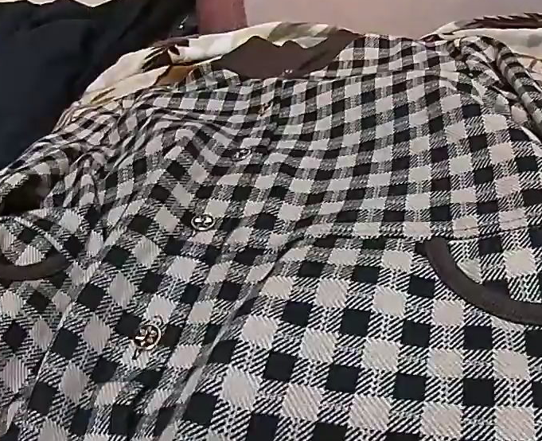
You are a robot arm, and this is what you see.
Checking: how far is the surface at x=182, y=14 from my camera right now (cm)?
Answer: The surface at x=182, y=14 has a depth from the camera of 72.4 centimeters.
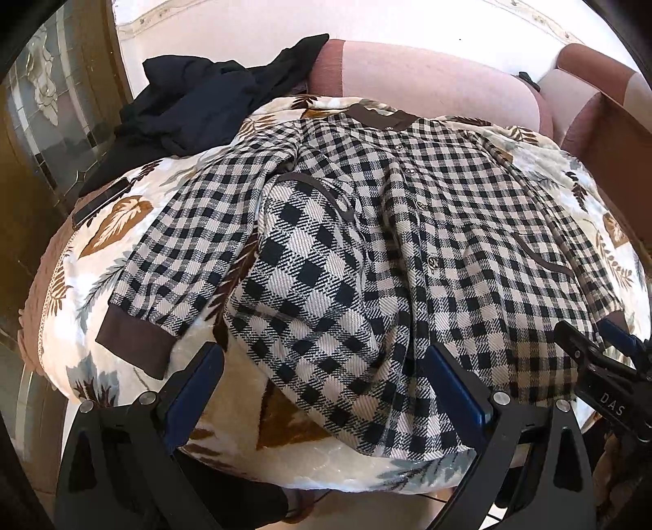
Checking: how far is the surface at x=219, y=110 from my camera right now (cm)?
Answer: The surface at x=219, y=110 has a depth from the camera of 40.2 centimeters.
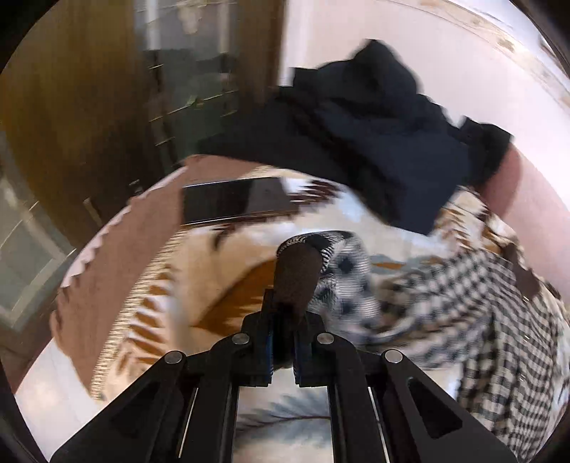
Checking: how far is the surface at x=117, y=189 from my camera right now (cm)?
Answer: The surface at x=117, y=189 has a depth from the camera of 52.9 centimeters.
